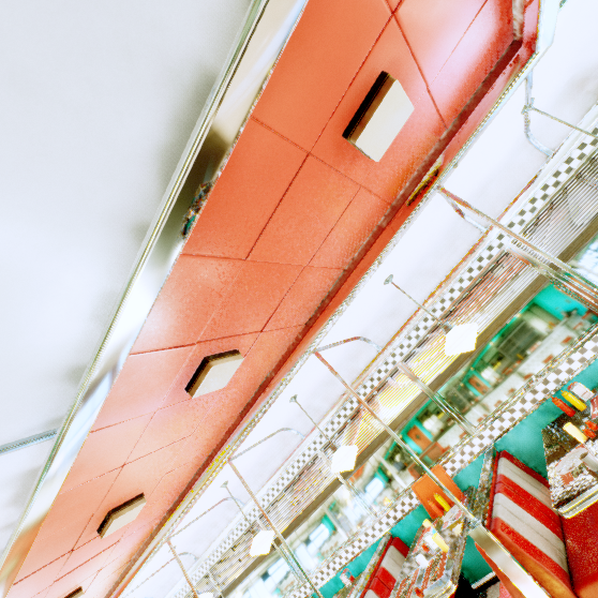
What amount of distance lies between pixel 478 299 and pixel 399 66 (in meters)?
3.29

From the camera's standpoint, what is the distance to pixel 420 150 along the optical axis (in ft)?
8.31

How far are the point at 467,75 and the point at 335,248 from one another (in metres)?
1.42

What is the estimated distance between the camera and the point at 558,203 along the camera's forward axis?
3810 millimetres

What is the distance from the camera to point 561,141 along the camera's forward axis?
12.1 ft

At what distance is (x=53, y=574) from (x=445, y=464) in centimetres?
442

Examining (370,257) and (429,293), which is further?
(429,293)

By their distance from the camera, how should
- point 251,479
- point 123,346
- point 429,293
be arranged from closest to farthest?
point 123,346 < point 429,293 < point 251,479

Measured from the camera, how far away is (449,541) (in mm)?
3569

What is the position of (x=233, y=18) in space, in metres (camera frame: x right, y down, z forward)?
(-0.19, -0.79, 0.94)

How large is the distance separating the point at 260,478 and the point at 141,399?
15.1 feet

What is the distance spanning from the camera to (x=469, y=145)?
2523 mm

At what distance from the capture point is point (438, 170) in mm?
2597

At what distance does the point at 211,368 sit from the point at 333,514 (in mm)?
4399

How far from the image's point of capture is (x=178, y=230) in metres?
1.20

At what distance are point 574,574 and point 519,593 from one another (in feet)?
1.41

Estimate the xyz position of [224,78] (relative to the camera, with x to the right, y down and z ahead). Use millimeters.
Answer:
(-211, -623, 952)

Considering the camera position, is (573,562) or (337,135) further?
(573,562)

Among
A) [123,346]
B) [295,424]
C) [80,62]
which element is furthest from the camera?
[295,424]

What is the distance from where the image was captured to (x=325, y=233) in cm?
237

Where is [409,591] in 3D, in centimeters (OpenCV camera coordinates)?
(107, 283, 341)

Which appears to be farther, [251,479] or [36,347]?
[251,479]

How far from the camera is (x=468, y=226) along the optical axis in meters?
4.12
